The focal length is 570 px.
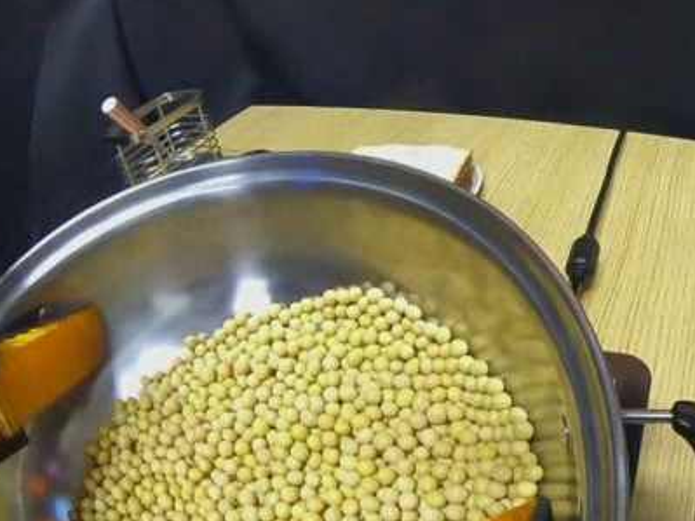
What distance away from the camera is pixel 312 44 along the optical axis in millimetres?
655

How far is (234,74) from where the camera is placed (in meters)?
0.72

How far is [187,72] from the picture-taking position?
2.430 ft

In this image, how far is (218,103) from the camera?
0.75 m

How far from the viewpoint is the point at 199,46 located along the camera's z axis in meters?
0.71

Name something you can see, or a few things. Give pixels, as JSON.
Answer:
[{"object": "black cable", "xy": [591, 218]}, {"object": "pot", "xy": [260, 223]}]
